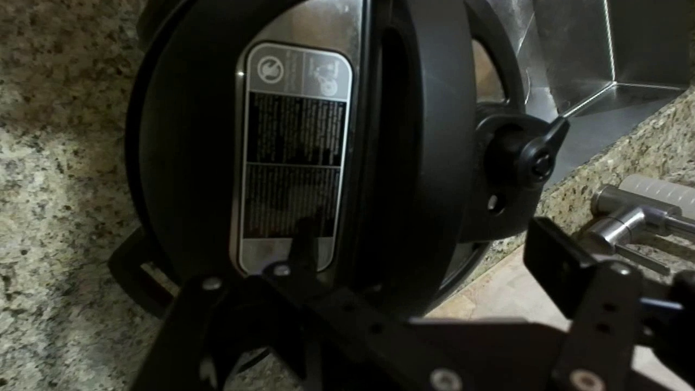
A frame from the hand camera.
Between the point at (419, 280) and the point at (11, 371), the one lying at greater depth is the point at (11, 371).
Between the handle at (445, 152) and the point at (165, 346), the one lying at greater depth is the handle at (445, 152).
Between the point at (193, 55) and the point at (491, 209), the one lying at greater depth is the point at (491, 209).
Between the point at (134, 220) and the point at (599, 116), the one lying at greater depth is the point at (599, 116).
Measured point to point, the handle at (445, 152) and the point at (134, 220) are 34.3 cm apart.
